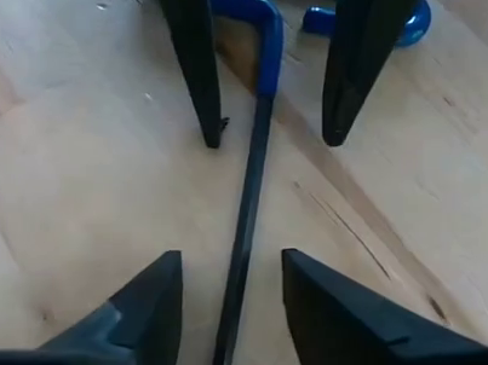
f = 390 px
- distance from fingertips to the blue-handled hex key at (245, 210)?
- It's 1.7 centimetres.
